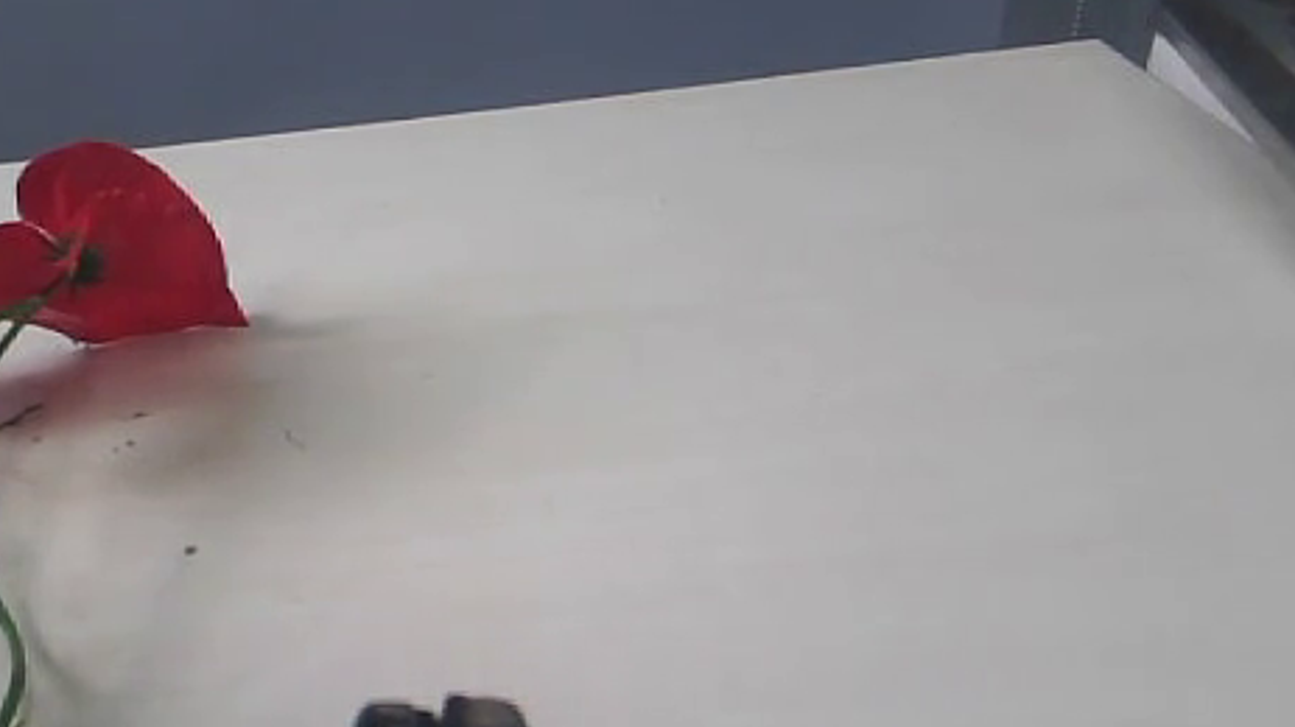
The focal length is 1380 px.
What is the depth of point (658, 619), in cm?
40.2
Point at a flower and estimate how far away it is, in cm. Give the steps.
Position in the image: (144, 250)
Opposite edges: (113, 143), (141, 333)
Size in the image = √((141 − 113)² + (333 − 143)²) = 192 px
Real size ≈ 7.6 cm
Distance = focal length × real size / size in the image = 1380 × 7.6 / 192 = 54.6 cm
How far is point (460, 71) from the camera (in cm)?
95.3
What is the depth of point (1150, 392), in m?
0.470
